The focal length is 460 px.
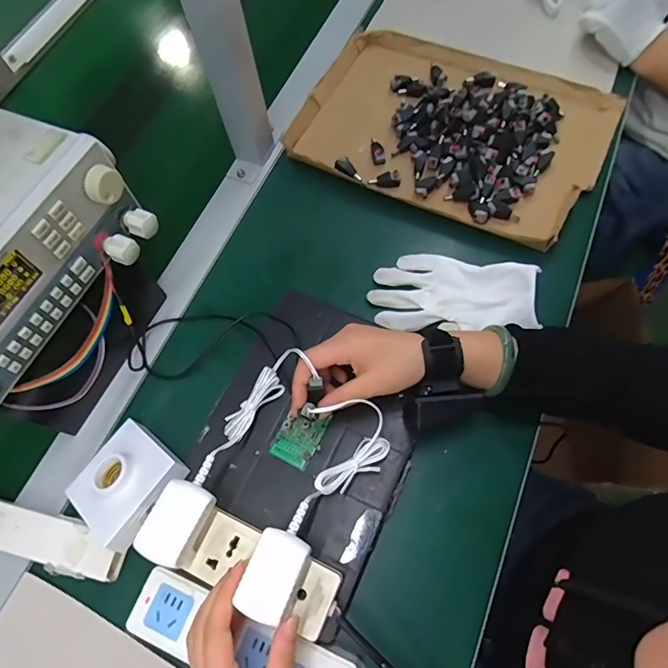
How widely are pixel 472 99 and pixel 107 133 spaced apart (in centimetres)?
54.9

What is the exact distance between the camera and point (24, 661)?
0.423m

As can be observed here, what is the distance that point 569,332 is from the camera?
443 mm

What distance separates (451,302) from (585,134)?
30.5cm

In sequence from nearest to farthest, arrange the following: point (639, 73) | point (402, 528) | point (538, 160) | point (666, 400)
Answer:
1. point (666, 400)
2. point (402, 528)
3. point (538, 160)
4. point (639, 73)

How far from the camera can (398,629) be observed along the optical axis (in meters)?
0.406

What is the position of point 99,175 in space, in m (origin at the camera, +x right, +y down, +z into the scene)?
(-0.187, -0.126, 0.368)

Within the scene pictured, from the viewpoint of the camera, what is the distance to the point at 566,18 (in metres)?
0.677

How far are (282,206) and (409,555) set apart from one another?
1.378 ft

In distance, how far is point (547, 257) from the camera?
519 mm

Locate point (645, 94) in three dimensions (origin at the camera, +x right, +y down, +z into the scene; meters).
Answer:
(0.444, -0.342, 0.660)

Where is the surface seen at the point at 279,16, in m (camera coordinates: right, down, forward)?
(-0.210, -1.229, 1.785)

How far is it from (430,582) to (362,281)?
31.7 cm

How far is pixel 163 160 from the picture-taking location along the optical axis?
711 mm

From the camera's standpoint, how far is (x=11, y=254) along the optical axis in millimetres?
333

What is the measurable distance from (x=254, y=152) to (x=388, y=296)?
26.1 centimetres

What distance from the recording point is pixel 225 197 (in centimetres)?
59.3

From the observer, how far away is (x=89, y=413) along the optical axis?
18.89 inches

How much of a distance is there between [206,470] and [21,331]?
0.598 feet

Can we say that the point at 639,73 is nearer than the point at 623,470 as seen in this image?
Yes

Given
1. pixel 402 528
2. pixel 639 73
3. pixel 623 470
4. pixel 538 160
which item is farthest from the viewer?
pixel 623 470

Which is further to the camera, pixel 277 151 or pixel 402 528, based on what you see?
pixel 277 151

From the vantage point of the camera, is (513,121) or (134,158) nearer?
(513,121)
